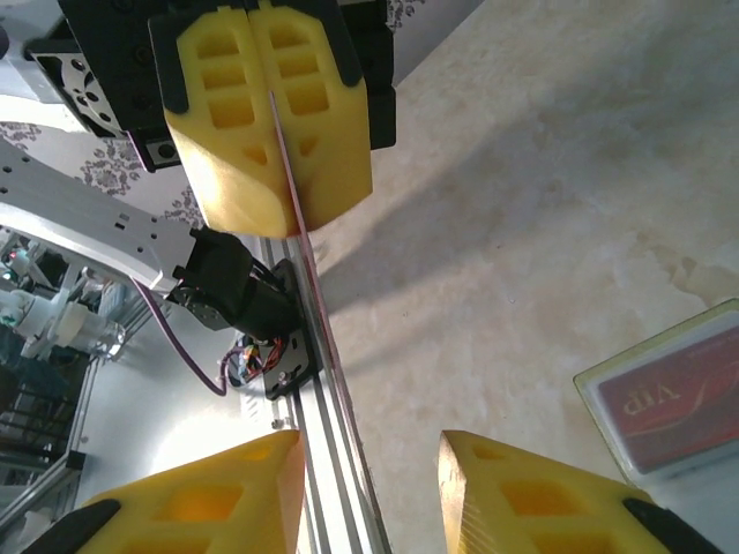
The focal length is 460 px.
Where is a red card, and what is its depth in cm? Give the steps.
Position in the image: (673, 409)
Endpoints: (667, 356), (706, 449)
Apparent size = √((706 − 667)² + (449 − 356)²) = 101 px
Actual size ≈ 5.3 cm
Distance from the camera = focal length × actual size ÷ apparent size = 460 × 5.3 ÷ 101 = 24.1 cm
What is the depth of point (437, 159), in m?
0.518
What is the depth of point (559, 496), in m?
0.070
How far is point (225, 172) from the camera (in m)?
0.106
